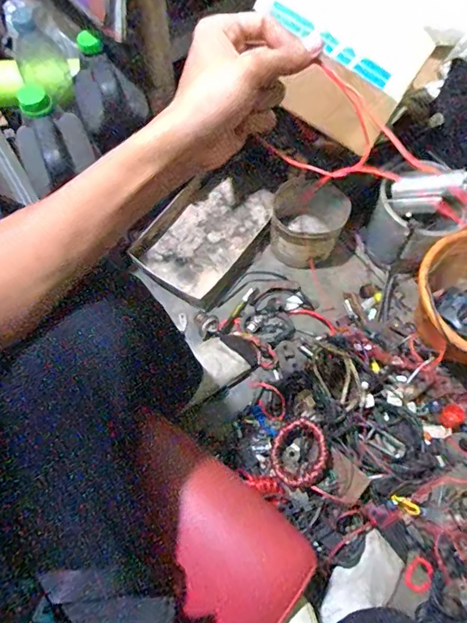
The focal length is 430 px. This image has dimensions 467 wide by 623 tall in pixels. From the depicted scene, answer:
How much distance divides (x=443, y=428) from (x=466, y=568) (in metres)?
0.220

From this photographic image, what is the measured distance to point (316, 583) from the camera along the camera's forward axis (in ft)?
2.197

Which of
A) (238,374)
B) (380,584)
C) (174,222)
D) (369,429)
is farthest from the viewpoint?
(174,222)

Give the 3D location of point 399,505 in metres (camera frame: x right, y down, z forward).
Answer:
(0.276, 0.322, 0.718)

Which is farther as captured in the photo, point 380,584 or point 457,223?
point 457,223

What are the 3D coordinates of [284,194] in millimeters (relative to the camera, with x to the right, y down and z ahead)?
(110, -254, 934)

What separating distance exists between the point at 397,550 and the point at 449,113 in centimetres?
76.8

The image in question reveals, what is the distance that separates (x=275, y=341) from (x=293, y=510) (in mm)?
311

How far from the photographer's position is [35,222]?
333 millimetres

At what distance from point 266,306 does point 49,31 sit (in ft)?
2.459

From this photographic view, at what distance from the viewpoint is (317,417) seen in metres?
0.750

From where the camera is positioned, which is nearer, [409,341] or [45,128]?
[45,128]

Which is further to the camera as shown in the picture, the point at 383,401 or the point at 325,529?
the point at 383,401

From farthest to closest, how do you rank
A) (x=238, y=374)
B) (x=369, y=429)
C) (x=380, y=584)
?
1. (x=238, y=374)
2. (x=369, y=429)
3. (x=380, y=584)

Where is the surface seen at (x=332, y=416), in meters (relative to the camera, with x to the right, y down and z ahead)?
(0.170, 0.181, 0.742)

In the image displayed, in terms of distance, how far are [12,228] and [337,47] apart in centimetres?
56.2

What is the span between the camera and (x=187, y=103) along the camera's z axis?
0.299 meters

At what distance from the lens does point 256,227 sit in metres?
0.964

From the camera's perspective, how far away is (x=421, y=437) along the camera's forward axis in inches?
29.12

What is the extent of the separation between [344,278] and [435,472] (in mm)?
400

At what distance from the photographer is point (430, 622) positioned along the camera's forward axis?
675 mm

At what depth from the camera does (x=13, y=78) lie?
33.65 inches

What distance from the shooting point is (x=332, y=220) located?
0.915m
